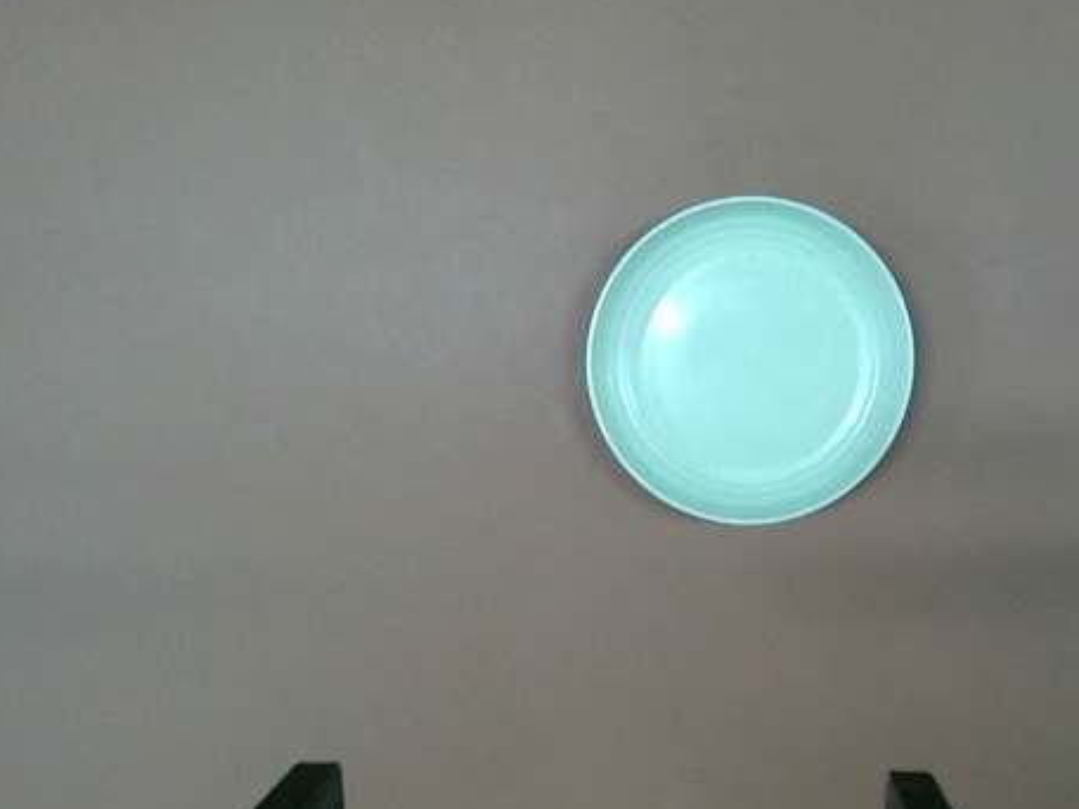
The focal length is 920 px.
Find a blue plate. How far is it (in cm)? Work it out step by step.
Position in the image: (748, 332)
Edges: (751, 197), (751, 523)
Apparent size = 523 − 197 = 326 px
Real size ≈ 19.9 cm
Distance from the camera = focal length × real size ÷ apparent size = 920 × 19.9 ÷ 326 = 56.2 cm
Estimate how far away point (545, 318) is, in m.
0.589
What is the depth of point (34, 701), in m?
0.644
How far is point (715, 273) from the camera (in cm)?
57.5
